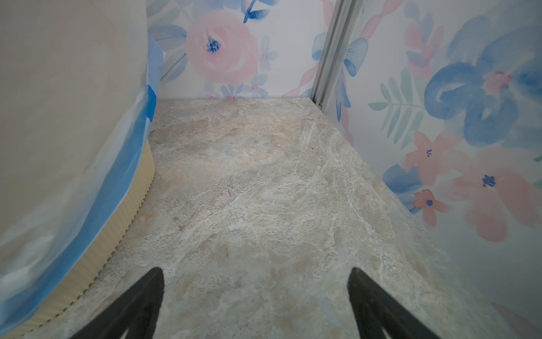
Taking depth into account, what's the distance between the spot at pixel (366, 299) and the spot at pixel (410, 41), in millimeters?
Around 341 millimeters.
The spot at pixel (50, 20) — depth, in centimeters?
Roughly 7.5 centimeters.
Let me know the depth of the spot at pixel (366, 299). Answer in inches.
The depth is 3.1 inches.
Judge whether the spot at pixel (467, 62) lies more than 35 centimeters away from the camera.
no
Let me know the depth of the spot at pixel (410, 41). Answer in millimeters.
272 millimeters from the camera.
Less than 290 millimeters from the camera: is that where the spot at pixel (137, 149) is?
yes
